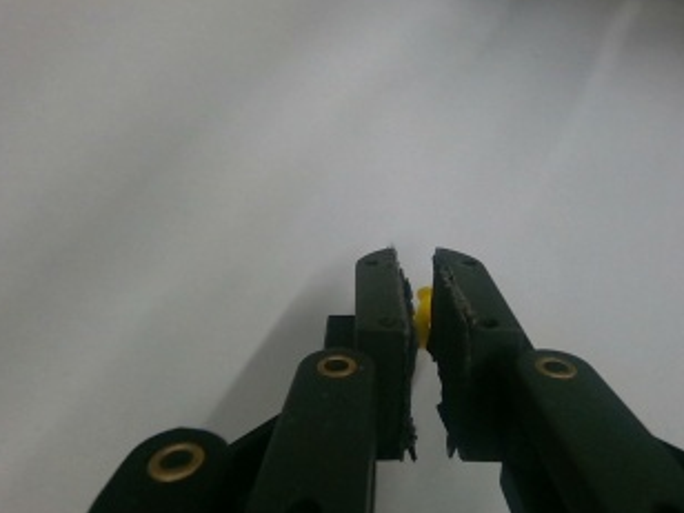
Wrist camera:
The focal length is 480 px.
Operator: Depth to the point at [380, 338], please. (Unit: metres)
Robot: 0.077 metres.
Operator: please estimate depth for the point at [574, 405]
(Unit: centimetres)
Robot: 6.1 centimetres.
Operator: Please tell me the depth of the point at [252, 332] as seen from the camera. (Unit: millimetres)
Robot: 117 millimetres.
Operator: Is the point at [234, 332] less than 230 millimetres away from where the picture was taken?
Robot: Yes.
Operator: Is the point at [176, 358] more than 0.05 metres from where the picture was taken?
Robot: Yes.
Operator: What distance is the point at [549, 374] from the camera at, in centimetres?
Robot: 6.8 centimetres.
